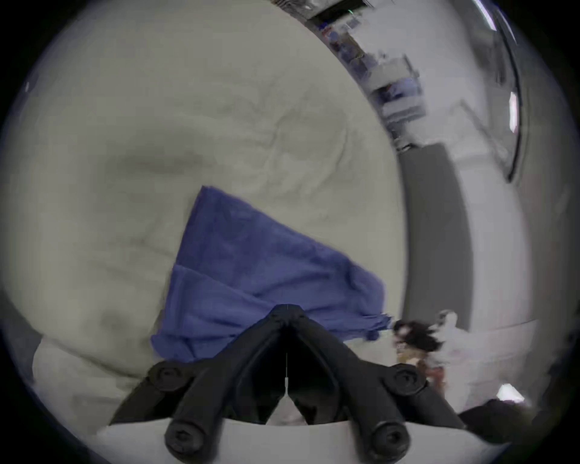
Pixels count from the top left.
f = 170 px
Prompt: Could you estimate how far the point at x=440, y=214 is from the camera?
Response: It's roughly 0.888 meters from the lens.

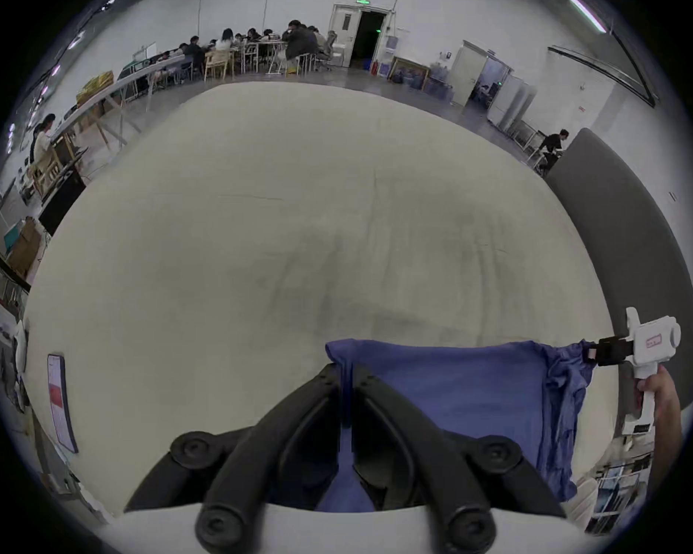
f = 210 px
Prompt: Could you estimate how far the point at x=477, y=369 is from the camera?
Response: It's roughly 0.181 meters from the lens.

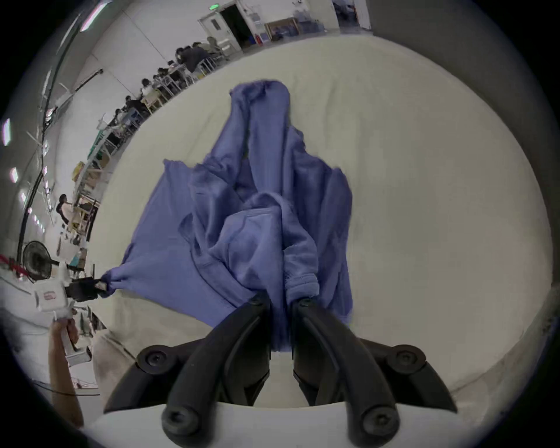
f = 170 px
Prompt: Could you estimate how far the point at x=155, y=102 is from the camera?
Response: It's roughly 3.196 meters from the lens.

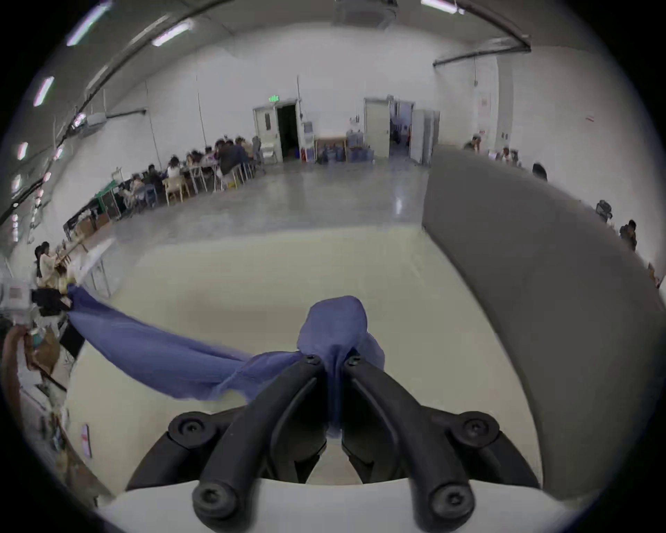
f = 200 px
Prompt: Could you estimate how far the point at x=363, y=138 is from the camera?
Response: It's roughly 5.275 meters from the lens.

